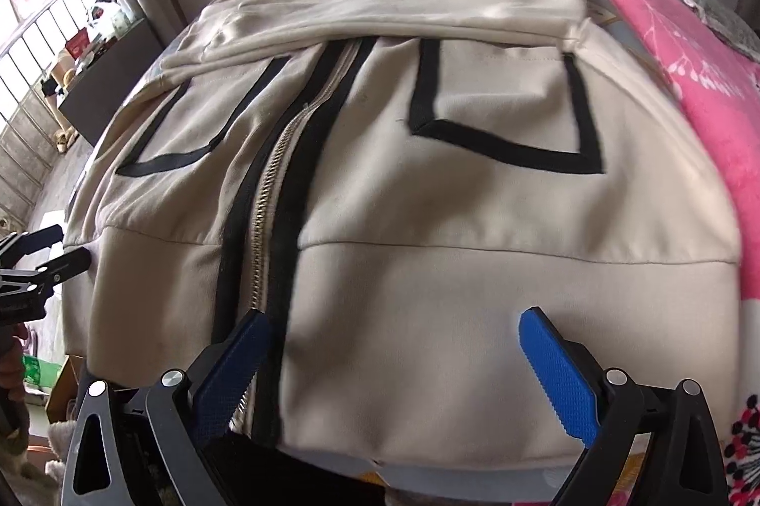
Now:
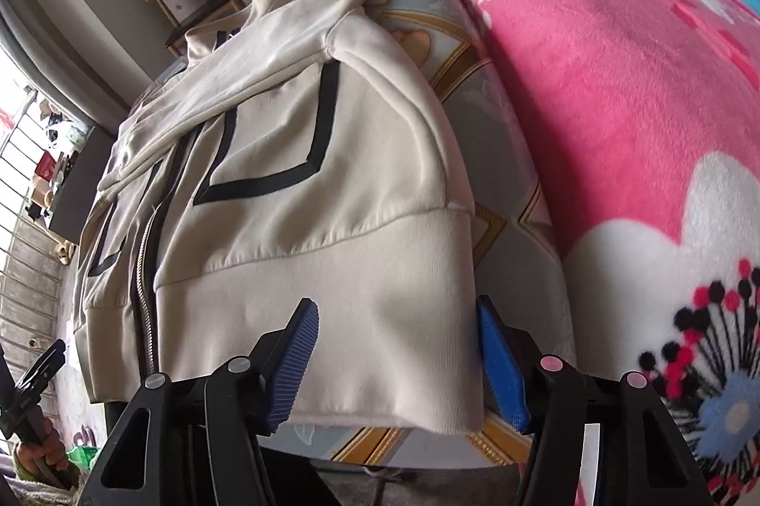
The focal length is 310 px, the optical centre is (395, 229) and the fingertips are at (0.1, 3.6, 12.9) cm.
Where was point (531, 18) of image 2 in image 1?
[718, 114]
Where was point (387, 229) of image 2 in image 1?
[700, 268]
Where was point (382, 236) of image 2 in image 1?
[694, 273]
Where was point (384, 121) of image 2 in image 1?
[653, 150]
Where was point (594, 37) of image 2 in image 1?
out of view
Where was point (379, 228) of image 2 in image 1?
[692, 264]
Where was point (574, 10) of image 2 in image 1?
[745, 124]
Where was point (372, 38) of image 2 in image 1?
[632, 62]
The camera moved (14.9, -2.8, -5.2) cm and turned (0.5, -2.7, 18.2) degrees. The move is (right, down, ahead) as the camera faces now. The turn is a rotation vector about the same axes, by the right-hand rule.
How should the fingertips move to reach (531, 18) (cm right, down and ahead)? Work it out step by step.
Match in image 1: (718, 114)
Lens distortion: too large to triangulate
Estimated depth ≈ 18.9 cm
Right of the camera ≈ 10.9 cm
Down from the camera ≈ -17.0 cm
Offset = (right, down, depth) - fingertips = (10.9, -17.0, 18.9) - (0.1, 3.6, 12.9) = (10.8, -20.6, 6.0) cm
Would closing now pinch that exact spot? no
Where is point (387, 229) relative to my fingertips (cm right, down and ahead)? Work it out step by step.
Match in image 1: (700, 268)
Lens distortion: too large to triangulate
Estimated depth ≈ 14.4 cm
Right of the camera = (x - centre x) · depth / focal length = (387 - 395) · 14.4 / 310 = -0.4 cm
Down from the camera = (y - centre y) · depth / focal length = (229 - 229) · 14.4 / 310 = 0.0 cm
Offset = (right, down, depth) - fingertips = (-0.4, 0.0, 14.4) - (0.1, 3.6, 12.9) = (-0.5, -3.6, 1.5) cm
Would closing now pinch that exact spot? no
